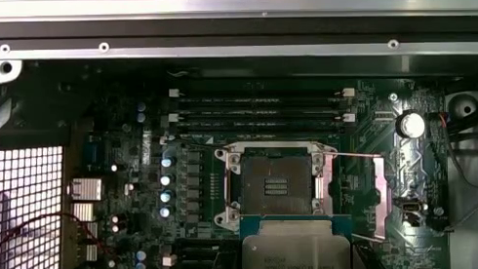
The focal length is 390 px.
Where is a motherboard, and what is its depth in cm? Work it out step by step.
Location: (188, 157)
Edge pixels: (73, 182), (447, 186)
Apparent size = sqrt((447 - 73)^2 + (186 - 182)^2) = 374 px
Physical size ≈ 30.2 cm
Depth = focal length * physical size / apparent size = 390 * 30.2 / 374 = 31.5 cm
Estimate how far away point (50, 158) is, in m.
0.280
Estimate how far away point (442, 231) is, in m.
0.315
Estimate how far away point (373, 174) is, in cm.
32.2
